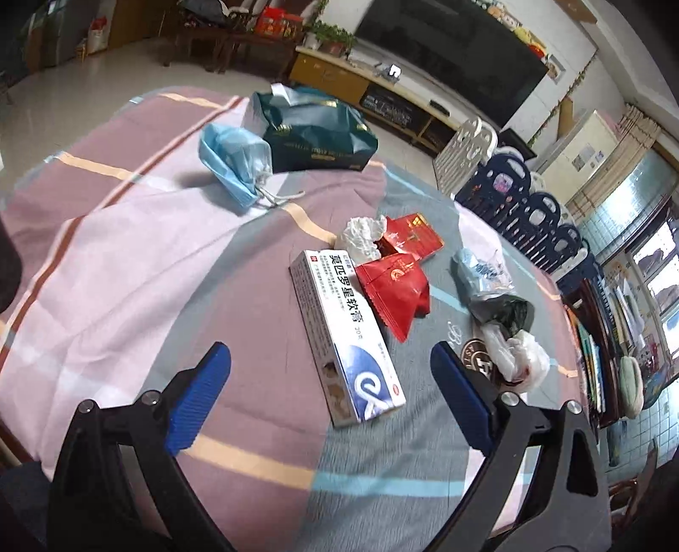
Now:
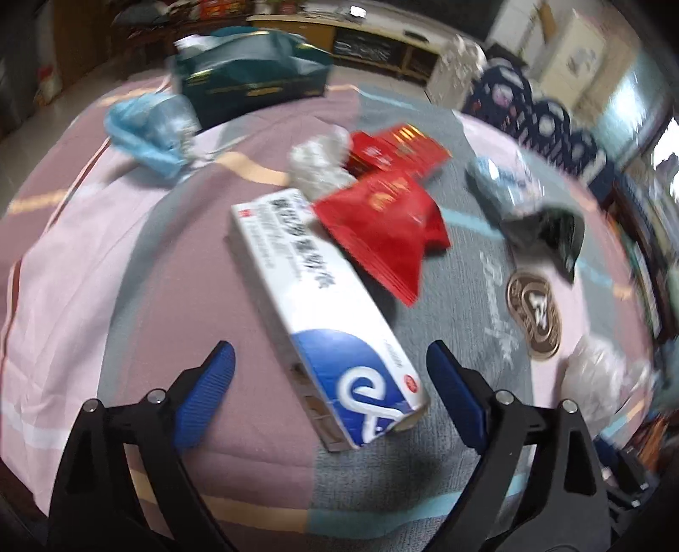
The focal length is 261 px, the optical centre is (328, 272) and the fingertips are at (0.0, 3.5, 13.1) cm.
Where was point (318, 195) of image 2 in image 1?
[358, 259]
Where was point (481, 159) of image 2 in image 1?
[466, 249]
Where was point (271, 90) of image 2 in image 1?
[328, 158]
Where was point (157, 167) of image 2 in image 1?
[235, 193]
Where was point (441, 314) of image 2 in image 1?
[416, 355]
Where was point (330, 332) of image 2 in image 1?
[355, 348]
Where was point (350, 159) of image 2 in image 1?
[381, 238]
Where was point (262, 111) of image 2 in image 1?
[314, 171]
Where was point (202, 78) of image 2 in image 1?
[285, 132]
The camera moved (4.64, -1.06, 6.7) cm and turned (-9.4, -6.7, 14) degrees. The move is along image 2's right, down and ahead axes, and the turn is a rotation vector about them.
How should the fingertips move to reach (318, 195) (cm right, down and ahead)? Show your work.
Same point in image 1: (358, 259)
Lens distortion: small
Corrected for the turn = (358, 259) rotated by (9.4, 6.7, -14) degrees = (381, 204)
Parallax in x = 381 - 318 = 63 px
Pixels from centre = 381 - 328 = 53 px
Depth = (focal length × move right - pixels from centre × move ahead) / parallax = (261 × 4.64 - 53 × 6.7) / 63 = (1211.04 - 355.1) / 63 = 855.94 / 63 = 13.6 cm
Right of the camera = (x - centre x) × depth / focal length = (318 - 328) × 13.6 / 261 = -0.5 cm
Down from the camera = (y - centre y) × depth / focal length = (195 - 272) × 13.6 / 261 = -4.0 cm
Offset = (right, down, depth) - fingertips = (-0.5, -4.0, 13.6) - (0.0, 3.5, 13.1) = (-0.5, -7.5, 0.5) cm
Between the fingers? no
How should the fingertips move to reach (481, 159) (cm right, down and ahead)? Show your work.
Same point in image 1: (466, 249)
Lens distortion: too large to triangulate
Estimated depth ≈ 21.0 cm
Right of the camera ≈ 15.2 cm
Down from the camera ≈ -11.3 cm
Offset = (right, down, depth) - fingertips = (15.2, -11.3, 21.0) - (0.0, 3.5, 13.1) = (15.2, -14.8, 7.9) cm
Between the fingers? no
